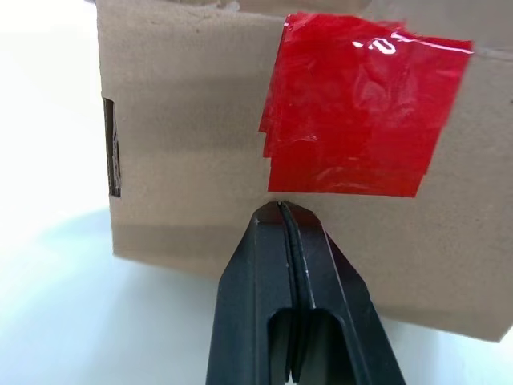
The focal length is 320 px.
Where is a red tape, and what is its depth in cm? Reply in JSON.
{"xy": [362, 94], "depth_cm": 7.8}
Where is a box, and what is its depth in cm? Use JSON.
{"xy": [187, 68], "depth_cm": 8.6}
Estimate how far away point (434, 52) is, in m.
0.075
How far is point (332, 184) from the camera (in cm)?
9.0
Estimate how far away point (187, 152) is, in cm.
9.4
